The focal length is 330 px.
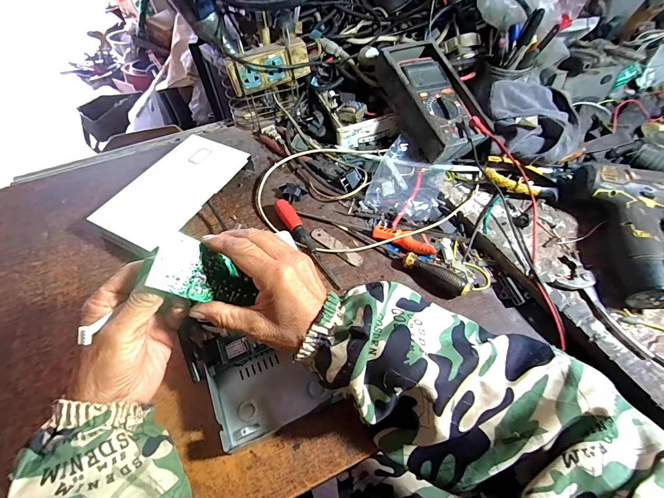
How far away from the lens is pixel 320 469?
32.3 centimetres

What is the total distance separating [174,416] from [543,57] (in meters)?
0.792

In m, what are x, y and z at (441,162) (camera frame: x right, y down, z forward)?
(0.178, -0.141, 0.533)

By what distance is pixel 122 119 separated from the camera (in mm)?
1890

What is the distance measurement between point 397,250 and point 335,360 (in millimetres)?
232

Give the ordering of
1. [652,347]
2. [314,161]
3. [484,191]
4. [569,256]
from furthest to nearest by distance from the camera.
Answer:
[314,161] → [484,191] → [569,256] → [652,347]

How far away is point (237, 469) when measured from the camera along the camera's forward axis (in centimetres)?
32.3

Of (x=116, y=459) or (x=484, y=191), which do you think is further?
(x=484, y=191)

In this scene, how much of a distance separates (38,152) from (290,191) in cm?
252.0

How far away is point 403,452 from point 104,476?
0.249 m

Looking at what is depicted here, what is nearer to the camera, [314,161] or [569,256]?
[569,256]

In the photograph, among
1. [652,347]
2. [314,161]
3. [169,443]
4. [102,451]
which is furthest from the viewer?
[314,161]

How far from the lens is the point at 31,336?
0.402 meters

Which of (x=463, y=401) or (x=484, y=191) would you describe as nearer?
(x=463, y=401)

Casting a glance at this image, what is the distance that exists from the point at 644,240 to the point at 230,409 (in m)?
0.505

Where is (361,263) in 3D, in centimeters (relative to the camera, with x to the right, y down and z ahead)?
(4.1, 2.0, 45.8)

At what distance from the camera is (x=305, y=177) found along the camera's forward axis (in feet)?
1.835

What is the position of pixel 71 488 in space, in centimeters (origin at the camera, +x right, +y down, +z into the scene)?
(-18.1, 16.6, 22.7)

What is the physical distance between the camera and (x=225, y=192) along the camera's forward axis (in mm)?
543

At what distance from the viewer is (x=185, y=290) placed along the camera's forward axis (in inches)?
11.27

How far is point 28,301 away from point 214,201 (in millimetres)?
273

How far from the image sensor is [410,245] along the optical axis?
1.501 ft

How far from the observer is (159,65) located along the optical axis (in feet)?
5.756
